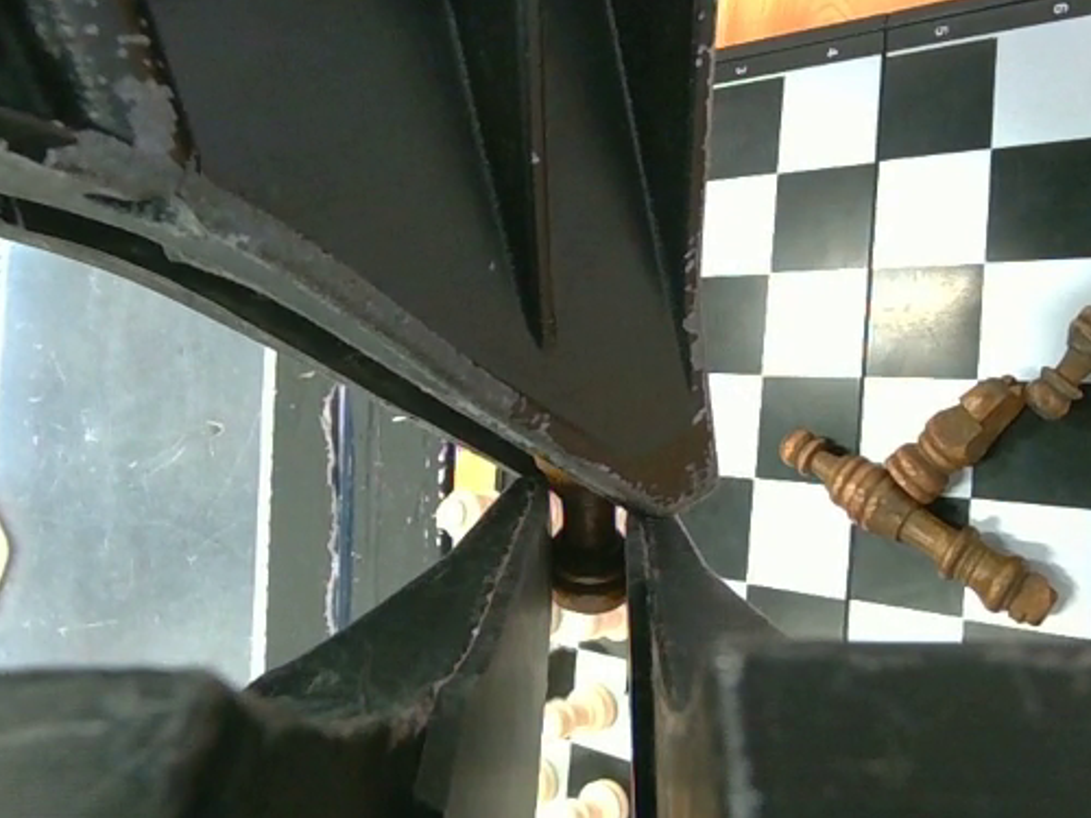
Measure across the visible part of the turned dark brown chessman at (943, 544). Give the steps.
Physical size ~ 7.9 cm
Edges: (787, 440), (1046, 613)
Apparent size = sqrt((1046 - 787)**2 + (613 - 440)**2) = 311 px
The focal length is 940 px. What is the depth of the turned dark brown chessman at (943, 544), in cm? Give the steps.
Distance = focal length * physical size / apparent size = 940 * 7.9 / 311 = 23.9 cm
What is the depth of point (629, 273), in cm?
11.6
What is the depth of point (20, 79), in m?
0.07
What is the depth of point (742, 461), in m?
0.29
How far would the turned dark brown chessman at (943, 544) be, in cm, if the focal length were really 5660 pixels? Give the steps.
Distance = focal length * physical size / apparent size = 5660 * 7.9 / 311 = 143.8 cm
